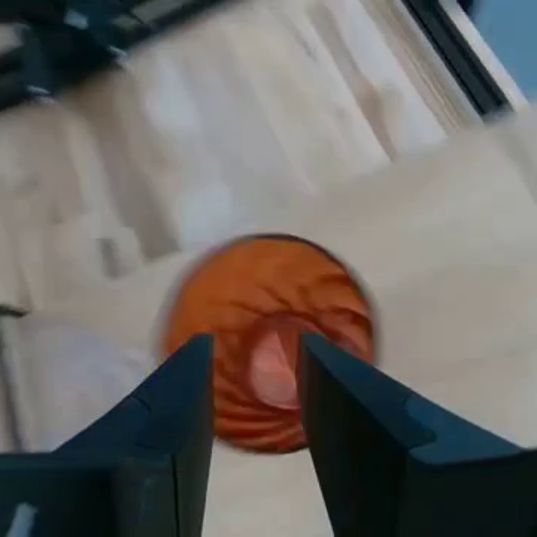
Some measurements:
- distance left right from fingers to the red cup at (269, 336)?
- right by 0.4 in
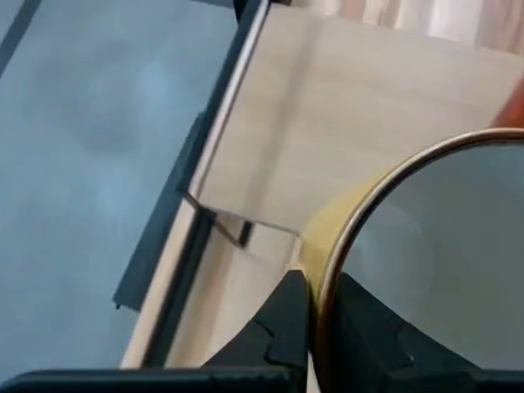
- distance left right from fingers to the mug at (505, 256)?
- right by 2.5 in
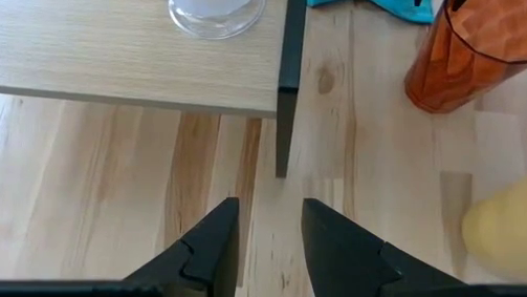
- distance left right from fingers to the cream-white mug at (526, 226)?
- right by 7.3 in
